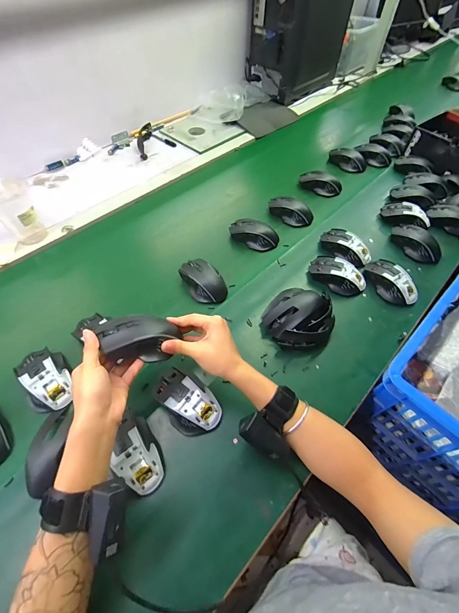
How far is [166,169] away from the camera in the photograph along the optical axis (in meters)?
0.842

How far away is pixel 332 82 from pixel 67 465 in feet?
5.152

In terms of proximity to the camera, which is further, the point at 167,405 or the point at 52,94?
the point at 52,94

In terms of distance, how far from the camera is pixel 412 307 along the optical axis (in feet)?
1.926

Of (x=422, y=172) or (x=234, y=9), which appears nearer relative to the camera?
(x=422, y=172)

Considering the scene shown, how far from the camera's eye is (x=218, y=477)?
418 mm

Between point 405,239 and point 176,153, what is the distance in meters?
0.680

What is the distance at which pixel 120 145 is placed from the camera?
3.039ft

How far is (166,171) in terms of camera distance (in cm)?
83.5

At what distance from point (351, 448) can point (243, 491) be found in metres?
0.159

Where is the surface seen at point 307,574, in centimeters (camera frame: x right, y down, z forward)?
(11.5, 39.3, 43.2)

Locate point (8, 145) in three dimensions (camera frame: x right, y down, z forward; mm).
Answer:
(-575, -417, 765)

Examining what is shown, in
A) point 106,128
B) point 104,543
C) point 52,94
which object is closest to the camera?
point 104,543

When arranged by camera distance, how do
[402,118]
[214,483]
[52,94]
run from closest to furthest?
1. [214,483]
2. [52,94]
3. [402,118]

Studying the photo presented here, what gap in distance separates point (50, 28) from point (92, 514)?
0.992m

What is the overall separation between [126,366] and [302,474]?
0.948ft

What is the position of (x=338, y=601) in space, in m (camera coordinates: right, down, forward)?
(0.101, 0.273, 0.273)

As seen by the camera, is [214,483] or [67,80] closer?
[214,483]

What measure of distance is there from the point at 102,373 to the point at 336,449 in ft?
1.052

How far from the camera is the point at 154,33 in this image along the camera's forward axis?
844mm

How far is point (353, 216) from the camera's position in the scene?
75.7 centimetres

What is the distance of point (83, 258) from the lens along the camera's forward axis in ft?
2.452

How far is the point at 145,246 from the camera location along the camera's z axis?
0.747 metres
